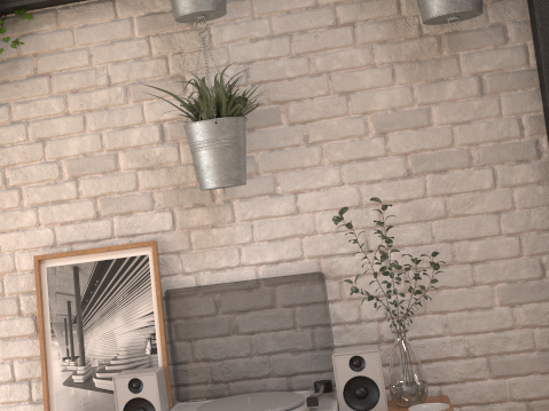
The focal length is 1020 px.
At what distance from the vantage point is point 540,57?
3.09m

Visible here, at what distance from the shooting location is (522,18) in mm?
3168

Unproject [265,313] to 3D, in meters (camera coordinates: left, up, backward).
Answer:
(0.03, -0.34, -3.22)

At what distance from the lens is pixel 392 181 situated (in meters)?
3.20

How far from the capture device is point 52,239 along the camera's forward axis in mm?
3299

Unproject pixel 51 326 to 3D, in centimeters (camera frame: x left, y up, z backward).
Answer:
(72, -39, -322)

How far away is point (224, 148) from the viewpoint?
2.99 meters

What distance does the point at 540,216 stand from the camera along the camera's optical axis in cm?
316

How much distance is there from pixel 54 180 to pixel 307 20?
971mm

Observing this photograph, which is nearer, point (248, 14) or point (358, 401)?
point (358, 401)

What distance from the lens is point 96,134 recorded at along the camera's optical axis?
3283mm

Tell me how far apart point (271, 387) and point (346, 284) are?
1.31ft

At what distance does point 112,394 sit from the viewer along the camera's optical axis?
3163 mm

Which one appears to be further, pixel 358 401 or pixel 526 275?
pixel 526 275

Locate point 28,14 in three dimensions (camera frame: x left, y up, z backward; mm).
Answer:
(804, 627, -3250)

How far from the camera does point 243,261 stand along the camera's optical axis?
3.24 m

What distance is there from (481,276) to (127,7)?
55.2 inches

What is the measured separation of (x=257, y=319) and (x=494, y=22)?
3.84 ft

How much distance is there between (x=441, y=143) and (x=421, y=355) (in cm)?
65

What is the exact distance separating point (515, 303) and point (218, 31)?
1.24 metres
